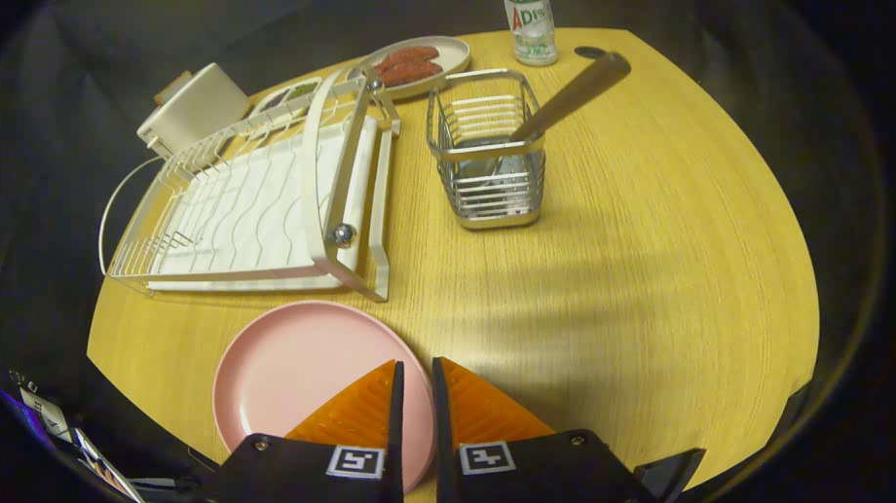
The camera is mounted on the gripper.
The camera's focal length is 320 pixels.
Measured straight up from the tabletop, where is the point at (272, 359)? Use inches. 0.6 in
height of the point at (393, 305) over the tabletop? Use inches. 0.0 in
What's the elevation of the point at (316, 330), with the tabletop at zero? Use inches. 0.7 in
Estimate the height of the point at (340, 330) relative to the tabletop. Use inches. 0.7 in
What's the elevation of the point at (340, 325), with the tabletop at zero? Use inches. 0.7 in
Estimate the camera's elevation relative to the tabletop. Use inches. 8.5 in
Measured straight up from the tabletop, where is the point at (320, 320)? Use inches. 0.8 in
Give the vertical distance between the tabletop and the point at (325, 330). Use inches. 0.7 in
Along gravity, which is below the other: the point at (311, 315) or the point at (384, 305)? The point at (384, 305)
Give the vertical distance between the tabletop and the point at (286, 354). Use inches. 0.6 in
